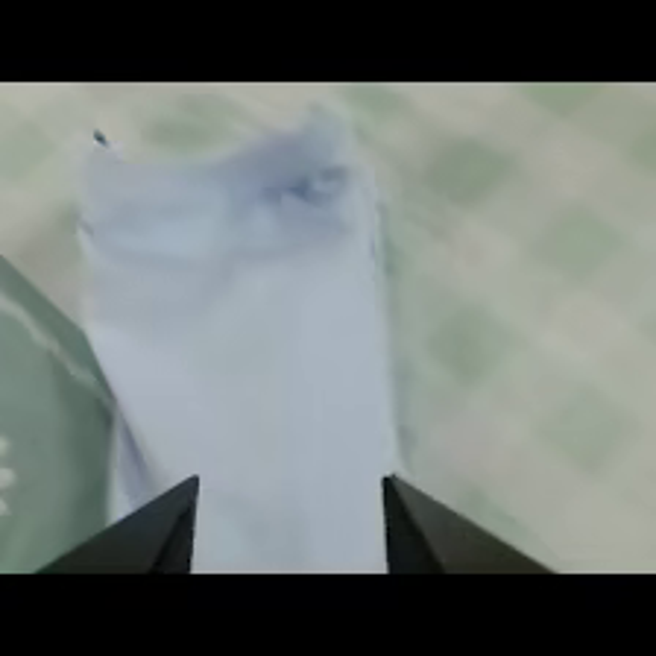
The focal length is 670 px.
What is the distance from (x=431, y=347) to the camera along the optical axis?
353mm

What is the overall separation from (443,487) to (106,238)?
0.243 metres

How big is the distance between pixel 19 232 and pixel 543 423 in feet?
1.093

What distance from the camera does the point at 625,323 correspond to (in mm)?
337

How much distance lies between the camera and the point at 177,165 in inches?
16.20

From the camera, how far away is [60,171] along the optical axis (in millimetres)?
433

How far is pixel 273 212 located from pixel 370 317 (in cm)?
8.9

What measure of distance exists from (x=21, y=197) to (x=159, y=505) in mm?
334

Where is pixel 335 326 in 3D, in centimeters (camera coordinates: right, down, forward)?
(2.7, -2.1, 36.0)

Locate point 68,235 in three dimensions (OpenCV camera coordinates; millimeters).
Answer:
(-134, -81, 418)

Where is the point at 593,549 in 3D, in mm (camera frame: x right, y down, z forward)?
(143, 85, 313)

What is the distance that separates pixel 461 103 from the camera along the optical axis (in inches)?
15.31

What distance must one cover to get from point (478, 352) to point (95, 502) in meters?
0.224

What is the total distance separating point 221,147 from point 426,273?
15.1 cm

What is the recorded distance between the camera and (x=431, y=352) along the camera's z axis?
0.352 m

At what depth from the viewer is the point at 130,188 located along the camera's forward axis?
1.341ft

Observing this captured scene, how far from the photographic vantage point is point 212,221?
39.6 cm

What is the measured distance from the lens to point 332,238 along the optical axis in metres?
0.374
